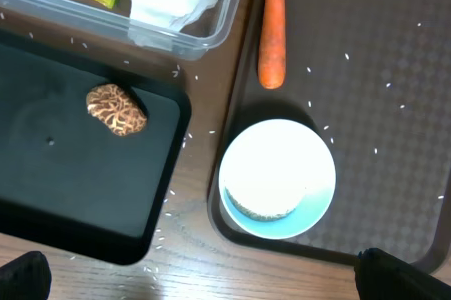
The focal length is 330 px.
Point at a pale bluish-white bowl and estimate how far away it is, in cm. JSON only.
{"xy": [299, 137], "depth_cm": 33.5}
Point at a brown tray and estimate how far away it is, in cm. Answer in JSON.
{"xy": [395, 32], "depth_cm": 37.8}
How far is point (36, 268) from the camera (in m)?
0.088
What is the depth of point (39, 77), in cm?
34.2
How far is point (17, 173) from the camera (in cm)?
34.4
